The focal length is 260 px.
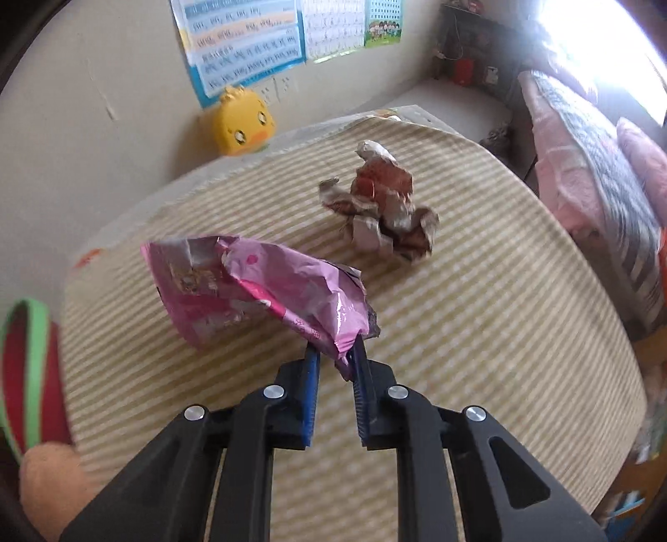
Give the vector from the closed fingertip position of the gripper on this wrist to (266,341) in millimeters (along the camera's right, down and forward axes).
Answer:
(-42, 0, 20)

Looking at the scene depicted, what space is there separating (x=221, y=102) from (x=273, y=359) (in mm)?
567

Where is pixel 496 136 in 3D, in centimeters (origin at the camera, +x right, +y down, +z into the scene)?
(80.5, -71.7, 93.3)

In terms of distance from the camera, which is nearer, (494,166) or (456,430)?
(456,430)

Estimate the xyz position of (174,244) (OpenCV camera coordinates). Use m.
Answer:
(-0.089, -0.020, 0.122)

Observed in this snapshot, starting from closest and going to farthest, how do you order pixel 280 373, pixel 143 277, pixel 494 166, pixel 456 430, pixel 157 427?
pixel 456 430 → pixel 280 373 → pixel 157 427 → pixel 143 277 → pixel 494 166

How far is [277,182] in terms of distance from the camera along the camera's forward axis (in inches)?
8.36

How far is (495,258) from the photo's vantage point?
6.70 inches

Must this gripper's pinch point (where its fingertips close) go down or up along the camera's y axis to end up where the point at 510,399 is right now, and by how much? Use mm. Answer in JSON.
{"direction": "down", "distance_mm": 40}

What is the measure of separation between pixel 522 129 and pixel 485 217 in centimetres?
152.3

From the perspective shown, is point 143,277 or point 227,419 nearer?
point 227,419

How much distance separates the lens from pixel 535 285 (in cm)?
15.9

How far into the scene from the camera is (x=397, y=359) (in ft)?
0.465

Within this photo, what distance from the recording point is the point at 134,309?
161 mm

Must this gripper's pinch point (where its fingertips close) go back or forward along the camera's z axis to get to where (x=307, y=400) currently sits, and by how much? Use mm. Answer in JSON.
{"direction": "back", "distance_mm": 54}

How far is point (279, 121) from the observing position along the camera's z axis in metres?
0.675

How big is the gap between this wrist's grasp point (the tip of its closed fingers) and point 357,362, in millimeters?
36

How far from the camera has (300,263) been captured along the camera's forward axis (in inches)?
4.56

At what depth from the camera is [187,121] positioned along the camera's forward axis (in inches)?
16.97

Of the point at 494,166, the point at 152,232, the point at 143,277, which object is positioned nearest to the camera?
the point at 143,277

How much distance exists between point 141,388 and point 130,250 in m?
0.133

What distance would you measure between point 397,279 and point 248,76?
67.1 centimetres

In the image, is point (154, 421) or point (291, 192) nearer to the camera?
point (154, 421)

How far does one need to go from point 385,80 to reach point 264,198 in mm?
1314

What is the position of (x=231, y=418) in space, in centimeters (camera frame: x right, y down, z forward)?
(-3.3, 4.4, 6.9)

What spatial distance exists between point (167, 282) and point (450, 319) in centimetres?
17.4

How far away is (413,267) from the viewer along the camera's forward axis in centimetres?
16.9
